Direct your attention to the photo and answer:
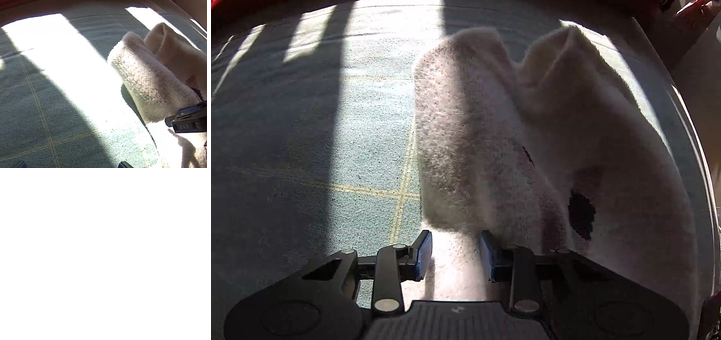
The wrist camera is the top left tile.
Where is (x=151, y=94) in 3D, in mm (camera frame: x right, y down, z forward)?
(86, 16, 333)

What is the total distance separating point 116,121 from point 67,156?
11.6 cm

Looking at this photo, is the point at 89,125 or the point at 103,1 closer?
the point at 89,125

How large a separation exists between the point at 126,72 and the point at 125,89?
0.220 feet

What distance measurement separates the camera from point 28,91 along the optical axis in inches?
14.46

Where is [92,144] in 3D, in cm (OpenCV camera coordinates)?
(-1.9, 10.7, 32.2)

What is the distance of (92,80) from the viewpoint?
16.29 inches

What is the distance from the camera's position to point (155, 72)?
0.331 m

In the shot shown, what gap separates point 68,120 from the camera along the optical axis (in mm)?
342

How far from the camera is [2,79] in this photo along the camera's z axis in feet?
1.236

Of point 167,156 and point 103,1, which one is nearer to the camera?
point 167,156

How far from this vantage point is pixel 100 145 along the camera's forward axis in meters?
0.324

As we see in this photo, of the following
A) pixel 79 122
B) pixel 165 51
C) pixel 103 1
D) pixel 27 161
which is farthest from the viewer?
pixel 103 1

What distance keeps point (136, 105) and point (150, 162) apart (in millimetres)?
112

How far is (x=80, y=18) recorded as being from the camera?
56.0cm

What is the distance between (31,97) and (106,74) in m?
0.174

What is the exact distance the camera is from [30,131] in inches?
12.36

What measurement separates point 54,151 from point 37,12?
452 millimetres

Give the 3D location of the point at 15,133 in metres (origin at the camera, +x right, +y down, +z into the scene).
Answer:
(-0.158, 0.086, 0.305)

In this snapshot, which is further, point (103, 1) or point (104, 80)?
point (103, 1)

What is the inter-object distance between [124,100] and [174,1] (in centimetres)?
196.3

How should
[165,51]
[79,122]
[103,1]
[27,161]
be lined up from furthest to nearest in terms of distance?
[103,1], [165,51], [79,122], [27,161]

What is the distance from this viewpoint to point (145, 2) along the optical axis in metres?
0.746
